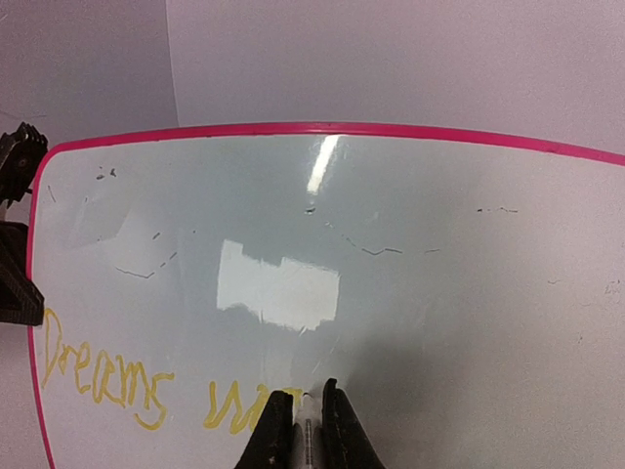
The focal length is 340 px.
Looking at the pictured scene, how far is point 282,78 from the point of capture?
587mm

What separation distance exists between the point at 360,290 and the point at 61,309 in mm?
175

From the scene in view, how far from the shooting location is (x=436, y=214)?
0.135 meters

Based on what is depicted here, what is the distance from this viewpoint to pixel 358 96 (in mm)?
533

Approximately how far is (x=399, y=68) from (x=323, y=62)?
0.448 feet

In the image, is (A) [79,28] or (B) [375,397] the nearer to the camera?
(B) [375,397]

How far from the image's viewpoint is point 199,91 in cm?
71.2

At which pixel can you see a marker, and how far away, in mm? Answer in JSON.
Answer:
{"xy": [310, 435], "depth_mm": 76}

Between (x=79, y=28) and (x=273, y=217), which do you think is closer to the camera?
(x=273, y=217)

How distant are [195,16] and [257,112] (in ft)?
0.903

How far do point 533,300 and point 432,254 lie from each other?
0.054m

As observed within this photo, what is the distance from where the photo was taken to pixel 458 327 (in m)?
0.130

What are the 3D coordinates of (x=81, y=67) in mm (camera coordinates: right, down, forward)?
(-450, -337, 518)

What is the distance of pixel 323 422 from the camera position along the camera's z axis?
0.078 meters

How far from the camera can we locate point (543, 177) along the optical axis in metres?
0.127

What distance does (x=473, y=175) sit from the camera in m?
0.133

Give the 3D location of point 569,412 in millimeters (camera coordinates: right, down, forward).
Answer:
(132, 88, 116)
